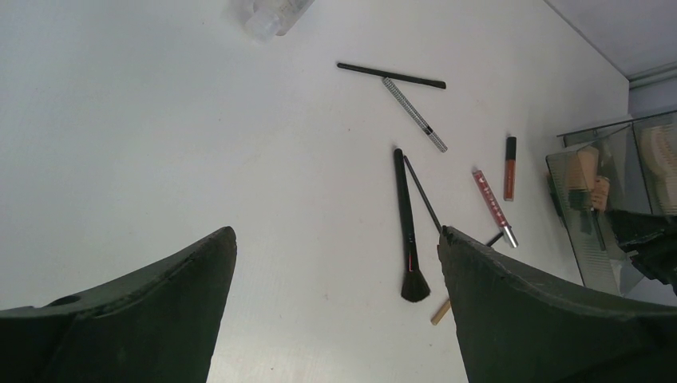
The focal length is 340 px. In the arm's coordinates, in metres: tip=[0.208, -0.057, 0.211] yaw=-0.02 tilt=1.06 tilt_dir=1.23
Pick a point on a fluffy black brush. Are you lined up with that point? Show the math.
Fluffy black brush: pixel (414, 286)
Where the gripper would land if it went straight down: (232, 228)
Gap right in the picture ≈ 0.219 m
Gap up in the picture ≈ -0.074 m
Picture right, in the arm's axes = (cos(yaw), sin(yaw)) = (cos(-0.02), sin(-0.02)) = (1.000, -0.020)
Picture up, in the arm's axes = (-sin(yaw), cos(yaw)) = (0.020, 1.000)
Move = gap right × picture right + gap up × picture up = 0.219 × (1.000, -0.020) + (-0.074) × (0.020, 1.000) = (0.218, -0.078) m
Goal = tip + move = (0.208, -0.057) + (0.218, -0.078) = (0.426, -0.135) m
Length of the move = √(0.218² + (-0.078)²) = 0.232 m
Lined up (within 0.02 m)? 0.232 ≥ 0.02, so no
